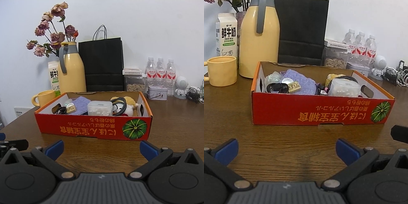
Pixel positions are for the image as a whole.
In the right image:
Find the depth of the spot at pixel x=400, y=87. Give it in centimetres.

74.4cm.

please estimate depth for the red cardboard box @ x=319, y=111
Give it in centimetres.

29.5cm.

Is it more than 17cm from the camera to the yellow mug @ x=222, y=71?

Yes.

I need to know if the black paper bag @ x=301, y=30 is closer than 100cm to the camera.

Yes.

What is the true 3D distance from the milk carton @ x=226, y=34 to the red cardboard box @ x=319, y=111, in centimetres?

46.0cm.

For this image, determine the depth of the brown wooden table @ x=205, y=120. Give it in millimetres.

264mm.

